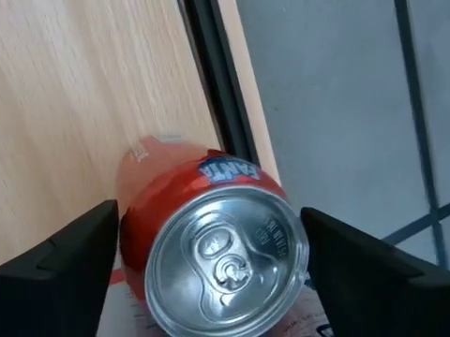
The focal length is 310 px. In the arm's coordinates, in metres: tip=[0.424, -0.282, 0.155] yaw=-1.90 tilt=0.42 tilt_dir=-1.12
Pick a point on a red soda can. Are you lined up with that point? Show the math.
Red soda can: pixel (208, 248)
Going straight down, the gripper lands at: (213, 221)
Offset right in the picture ≈ -0.007 m
Offset up in the picture ≈ -0.004 m
Picture right, in the arm's axes = (cos(yaw), sin(yaw)) = (cos(-1.90), sin(-1.90)) = (-0.323, -0.946)
Picture up, in the arm's axes = (-sin(yaw), cos(yaw)) = (0.946, -0.323)
Move = offset right × picture right + offset up × picture up = -0.007 × (-0.323, -0.946) + (-0.004) × (0.946, -0.323) = (-0.002, 0.008) m
Goal = tip + move = (0.424, -0.282) + (-0.002, 0.008) = (0.422, -0.274) m
Length of the move = √((-0.002)² + 0.008²) = 0.008 m
Lined up (within 0.02 m)? 0.008 < 0.02, so yes
